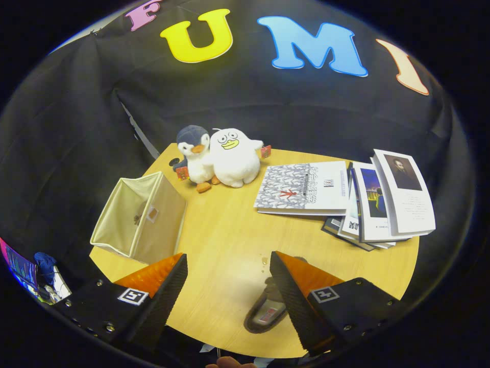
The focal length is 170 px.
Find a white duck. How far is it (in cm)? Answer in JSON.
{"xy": [234, 157], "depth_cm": 46.7}
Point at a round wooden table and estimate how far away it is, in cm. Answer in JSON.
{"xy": [229, 230], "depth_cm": 45.9}
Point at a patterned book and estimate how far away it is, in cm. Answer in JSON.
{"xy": [301, 188], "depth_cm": 40.7}
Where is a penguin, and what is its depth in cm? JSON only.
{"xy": [195, 156], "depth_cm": 48.5}
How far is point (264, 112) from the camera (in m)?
0.584
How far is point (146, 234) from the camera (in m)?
0.347
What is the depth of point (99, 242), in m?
0.355
